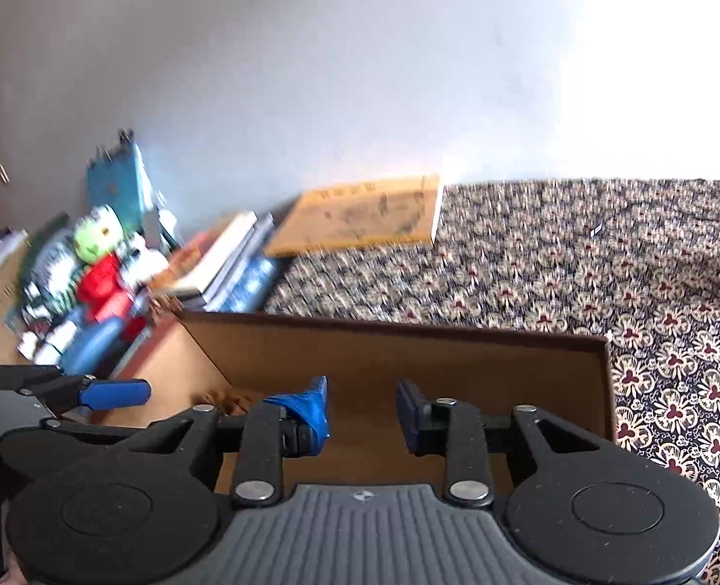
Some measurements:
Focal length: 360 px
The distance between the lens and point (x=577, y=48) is 36 centimetres.
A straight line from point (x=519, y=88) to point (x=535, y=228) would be 22 centimetres long.
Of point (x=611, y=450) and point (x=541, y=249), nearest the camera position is point (x=611, y=450).
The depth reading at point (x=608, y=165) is 46 centimetres.
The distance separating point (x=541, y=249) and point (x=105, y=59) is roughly 94 centimetres.
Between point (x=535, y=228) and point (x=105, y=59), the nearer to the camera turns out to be point (x=535, y=228).
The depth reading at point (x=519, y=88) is 44 centimetres.
